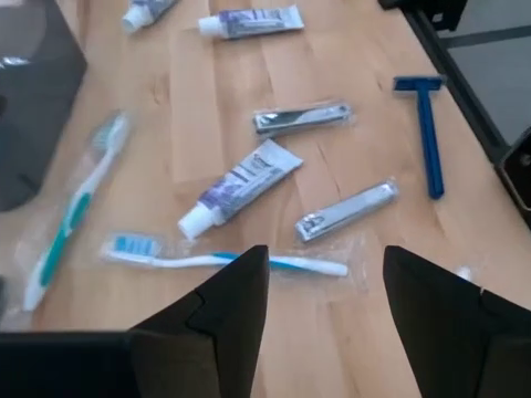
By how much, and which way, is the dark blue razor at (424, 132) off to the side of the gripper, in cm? right 8.8
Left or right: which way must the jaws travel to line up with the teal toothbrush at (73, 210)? left
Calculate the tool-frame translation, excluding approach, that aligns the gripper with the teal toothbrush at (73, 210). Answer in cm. left 17.3, down 3.8
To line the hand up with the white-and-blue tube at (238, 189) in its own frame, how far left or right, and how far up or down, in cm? left 5.1, down 2.2
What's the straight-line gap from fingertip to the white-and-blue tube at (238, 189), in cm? 15.4
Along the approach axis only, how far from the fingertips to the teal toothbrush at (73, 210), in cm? 14.4
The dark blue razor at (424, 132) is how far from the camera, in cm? 27.7
